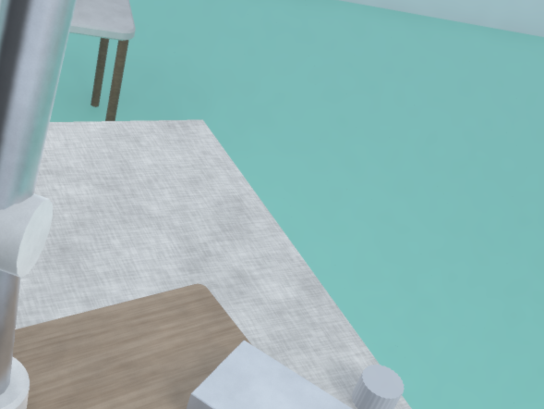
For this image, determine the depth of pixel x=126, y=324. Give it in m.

0.750

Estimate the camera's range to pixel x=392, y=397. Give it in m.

0.726

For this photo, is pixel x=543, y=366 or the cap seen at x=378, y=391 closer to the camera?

cap seen at x=378, y=391

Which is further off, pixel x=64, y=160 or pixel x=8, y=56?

pixel x=64, y=160

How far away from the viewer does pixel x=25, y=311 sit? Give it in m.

0.729

